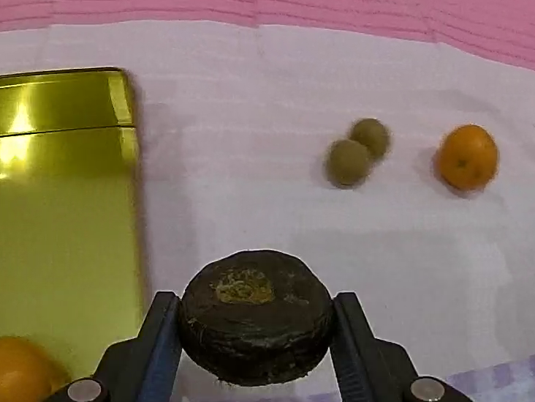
How far are the dark brown round fruit @ (257,314) and the orange @ (468,156) from each other? 18.9 centimetres
Could you tell me whether the dark brown round fruit @ (257,314) would fit into a gap 7.5 centimetres wide? yes
What's the camera's distance to the dark brown round fruit @ (257,314)? 10.1 centimetres
